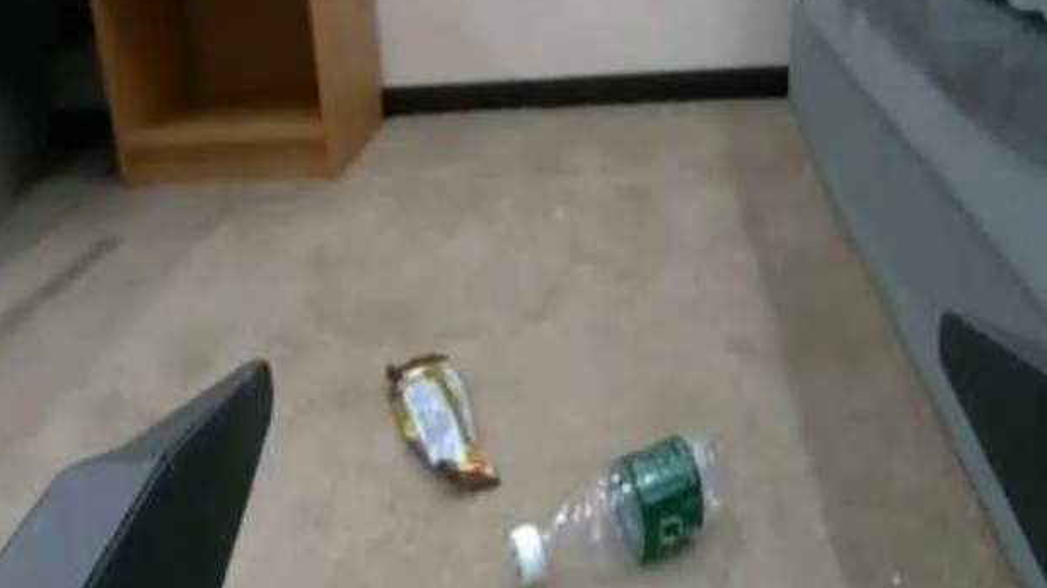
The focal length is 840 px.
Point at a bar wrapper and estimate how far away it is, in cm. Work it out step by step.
Location: (440, 420)
Opposite edges: (404, 439), (473, 414)
Size in the image = √((473 − 404)² + (439 − 414)²) = 73 px
Physical size ≈ 6.9 cm
Distance from the camera = focal length × physical size ÷ size in the image = 840 × 6.9 ÷ 73 = 79.4 cm
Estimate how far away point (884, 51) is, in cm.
81.3
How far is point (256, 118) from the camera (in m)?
1.524
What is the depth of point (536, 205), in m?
1.285
